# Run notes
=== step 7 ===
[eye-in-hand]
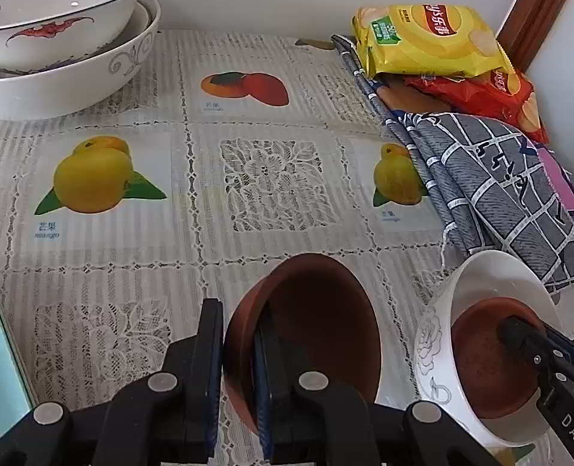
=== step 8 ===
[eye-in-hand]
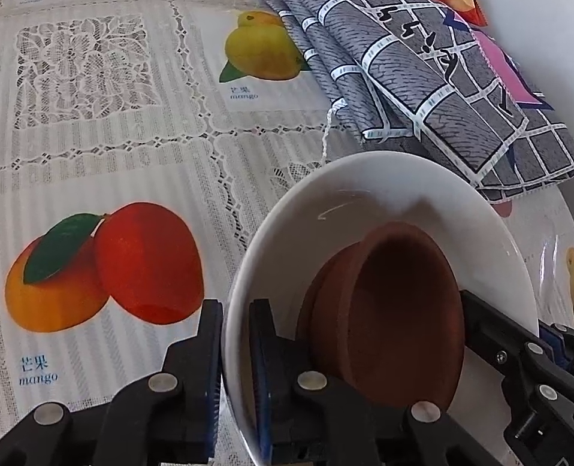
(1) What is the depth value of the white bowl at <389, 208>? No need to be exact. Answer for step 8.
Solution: Close to 135 millimeters.
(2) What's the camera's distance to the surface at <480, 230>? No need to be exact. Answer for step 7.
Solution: 271 millimeters, roughly.
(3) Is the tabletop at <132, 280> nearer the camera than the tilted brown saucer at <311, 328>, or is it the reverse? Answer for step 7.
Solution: The tilted brown saucer is closer.
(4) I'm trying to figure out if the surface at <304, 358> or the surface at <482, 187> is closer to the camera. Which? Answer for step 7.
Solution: The surface at <304, 358> is nearer.
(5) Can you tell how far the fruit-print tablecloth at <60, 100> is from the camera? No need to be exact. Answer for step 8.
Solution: The fruit-print tablecloth at <60, 100> sits about 152 millimeters away.
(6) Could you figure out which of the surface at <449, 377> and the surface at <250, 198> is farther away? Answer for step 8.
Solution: The surface at <250, 198>, it's more distant.
